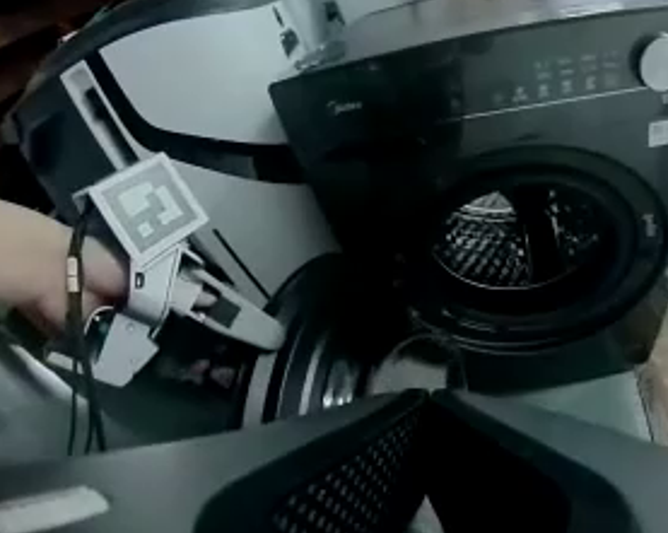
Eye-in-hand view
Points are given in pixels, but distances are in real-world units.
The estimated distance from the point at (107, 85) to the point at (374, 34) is 0.50 m.
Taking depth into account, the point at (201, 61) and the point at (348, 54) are 0.34 m apart.
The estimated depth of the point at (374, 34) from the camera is 0.48 m.
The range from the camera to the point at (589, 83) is 0.30 m.
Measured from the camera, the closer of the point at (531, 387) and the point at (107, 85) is the point at (107, 85).
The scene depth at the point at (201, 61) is 0.61 m.
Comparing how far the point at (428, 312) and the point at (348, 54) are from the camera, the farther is the point at (428, 312).
